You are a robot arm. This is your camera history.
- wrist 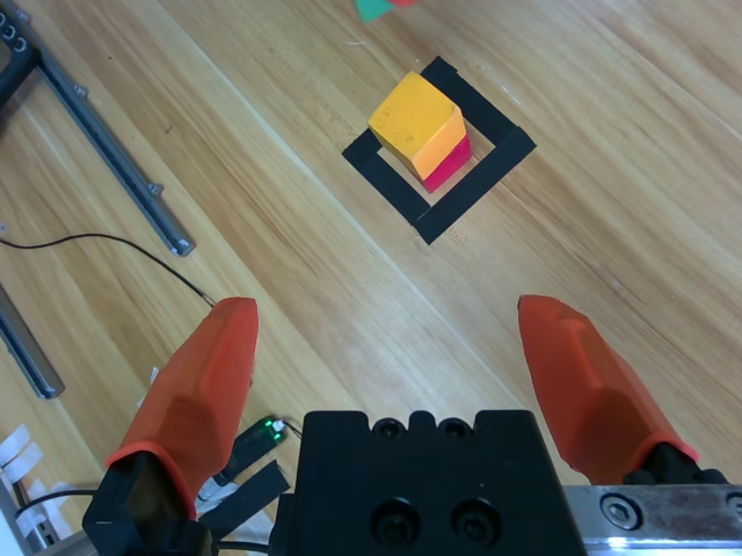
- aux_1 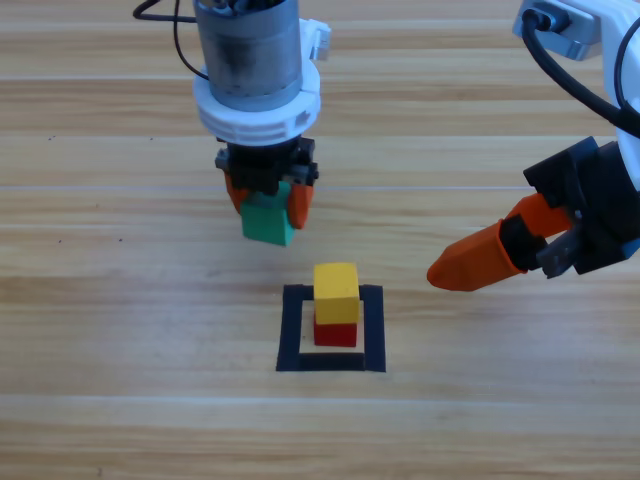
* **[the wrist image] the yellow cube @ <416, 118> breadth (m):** 0.050
